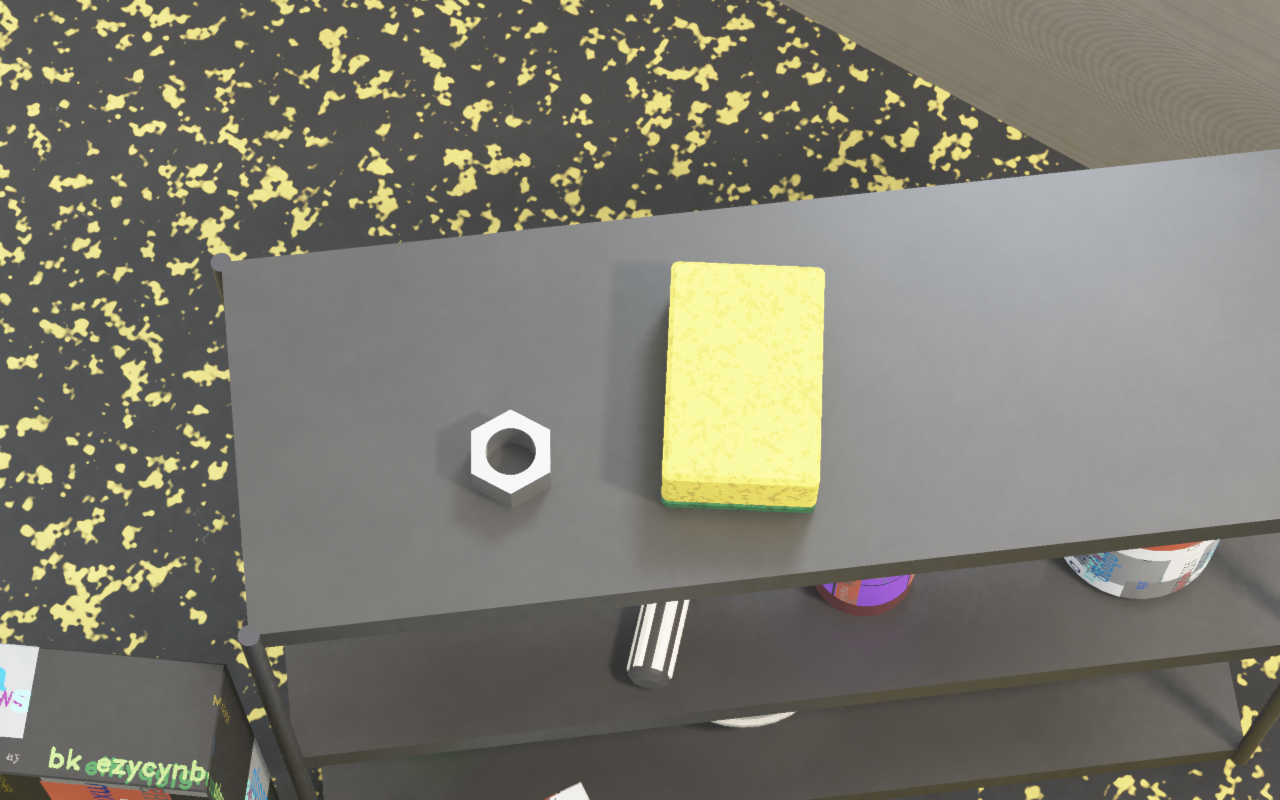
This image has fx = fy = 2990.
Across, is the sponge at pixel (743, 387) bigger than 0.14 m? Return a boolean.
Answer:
False
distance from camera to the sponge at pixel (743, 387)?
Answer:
1.22 m
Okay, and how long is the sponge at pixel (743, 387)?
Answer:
0.10 m
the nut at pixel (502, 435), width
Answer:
0.03 m
